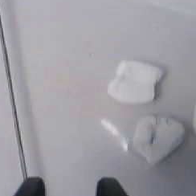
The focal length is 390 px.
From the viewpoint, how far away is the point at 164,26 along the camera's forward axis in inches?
10.92

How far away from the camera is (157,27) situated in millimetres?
276

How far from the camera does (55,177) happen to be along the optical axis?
223 mm

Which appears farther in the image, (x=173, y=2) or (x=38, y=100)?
(x=173, y=2)

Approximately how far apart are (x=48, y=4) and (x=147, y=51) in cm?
7.4

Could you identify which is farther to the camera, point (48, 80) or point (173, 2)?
point (173, 2)

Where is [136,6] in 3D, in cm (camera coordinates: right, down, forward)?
(2.7, -6.4, 28.1)

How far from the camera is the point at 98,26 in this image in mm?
268

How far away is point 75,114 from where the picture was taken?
240 mm

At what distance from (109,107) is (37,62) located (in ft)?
0.178

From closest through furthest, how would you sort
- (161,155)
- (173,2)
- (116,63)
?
(161,155) → (116,63) → (173,2)

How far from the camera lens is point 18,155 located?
22.4 cm

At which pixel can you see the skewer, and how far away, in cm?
(6, 62), 24.6 cm

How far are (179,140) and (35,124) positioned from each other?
8.6 centimetres

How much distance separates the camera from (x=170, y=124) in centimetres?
24.2

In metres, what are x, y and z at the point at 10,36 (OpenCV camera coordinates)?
(-0.057, -0.040, 0.254)

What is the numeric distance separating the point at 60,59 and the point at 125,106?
5.2 centimetres

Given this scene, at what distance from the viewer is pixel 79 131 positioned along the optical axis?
0.775ft
